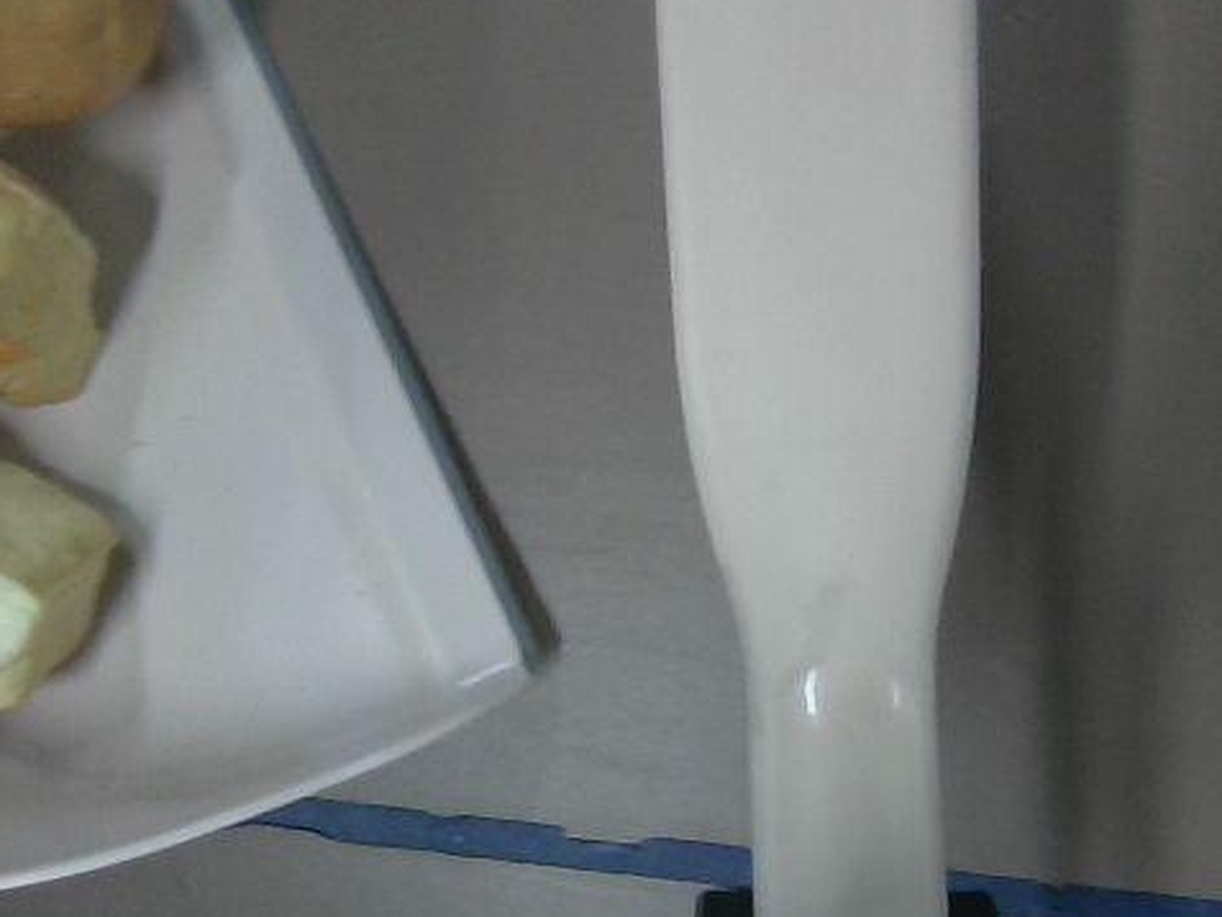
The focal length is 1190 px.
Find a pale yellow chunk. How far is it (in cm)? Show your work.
Position in the image: (19, 549)
Edges: (24, 470), (24, 695)
Span in pixels = 695 - 470 = 225 px
Actual span: about 5.4 cm
Depth = focal length * actual span / span in pixels = 1190 * 5.4 / 225 = 28.6 cm
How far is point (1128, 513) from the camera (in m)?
0.27
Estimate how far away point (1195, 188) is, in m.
0.26
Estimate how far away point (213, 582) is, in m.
0.29
